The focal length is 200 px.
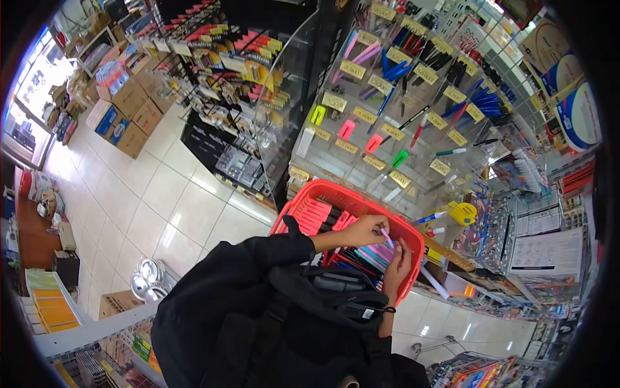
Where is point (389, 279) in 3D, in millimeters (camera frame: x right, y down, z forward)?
(221, 218, 442)

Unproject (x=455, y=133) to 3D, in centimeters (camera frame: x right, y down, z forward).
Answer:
(34.2, -13.7, 33.7)

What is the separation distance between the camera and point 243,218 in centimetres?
138.8

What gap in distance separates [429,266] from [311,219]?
3.404 feet

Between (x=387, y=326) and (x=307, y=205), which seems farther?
(x=307, y=205)

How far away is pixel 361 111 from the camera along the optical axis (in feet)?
1.27

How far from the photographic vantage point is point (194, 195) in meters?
1.36

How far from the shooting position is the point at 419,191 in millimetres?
511

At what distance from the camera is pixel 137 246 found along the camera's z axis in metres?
1.21

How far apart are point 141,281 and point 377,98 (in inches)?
65.69

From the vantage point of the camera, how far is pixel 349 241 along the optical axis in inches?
16.85

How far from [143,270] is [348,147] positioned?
1.46m

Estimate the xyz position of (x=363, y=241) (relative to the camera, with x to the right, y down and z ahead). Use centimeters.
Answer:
(13.7, 10.8, 43.1)

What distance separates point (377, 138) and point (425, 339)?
1.89 m

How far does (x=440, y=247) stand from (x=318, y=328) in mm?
482

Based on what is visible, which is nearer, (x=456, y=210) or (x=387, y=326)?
(x=387, y=326)

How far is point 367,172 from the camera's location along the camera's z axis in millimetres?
512

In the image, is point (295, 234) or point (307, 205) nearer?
point (295, 234)

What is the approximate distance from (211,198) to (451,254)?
4.855 feet

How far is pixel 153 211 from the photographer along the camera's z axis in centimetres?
127.3

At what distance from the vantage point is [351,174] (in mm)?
537
